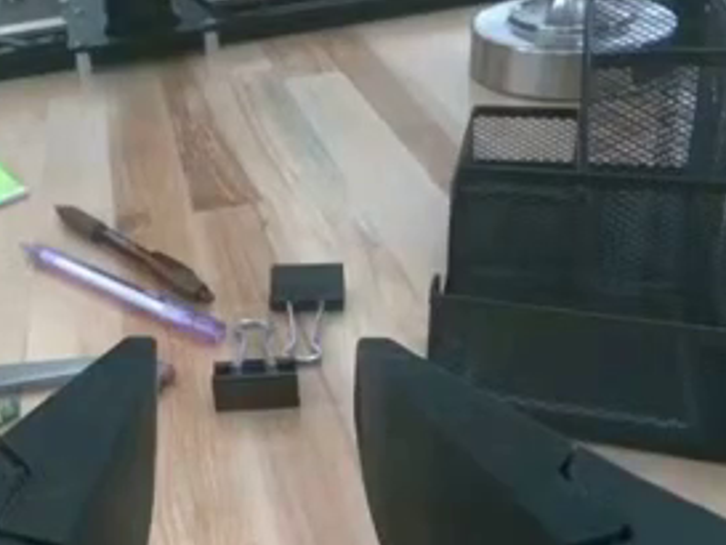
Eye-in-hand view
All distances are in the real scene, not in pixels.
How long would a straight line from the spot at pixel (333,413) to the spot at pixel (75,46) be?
Best guess: 46.3 cm.
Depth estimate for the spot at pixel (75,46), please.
Close to 66.6 cm.
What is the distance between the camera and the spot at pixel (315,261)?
Looks like 42.5 cm.
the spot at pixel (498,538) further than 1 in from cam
yes
